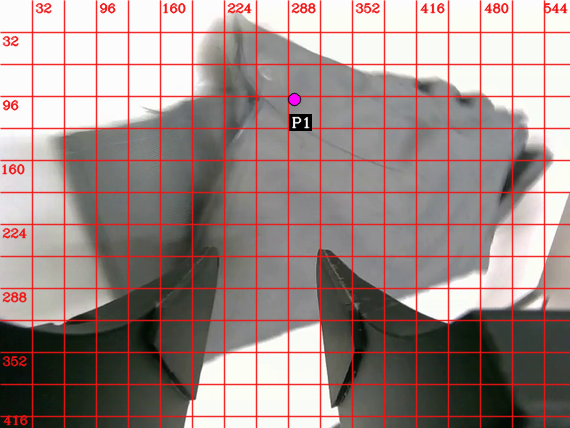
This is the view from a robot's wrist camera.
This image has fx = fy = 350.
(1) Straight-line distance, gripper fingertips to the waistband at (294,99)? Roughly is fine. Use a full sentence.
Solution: The gap between the jaw tips and the waistband at (294,99) is about 97 millimeters.
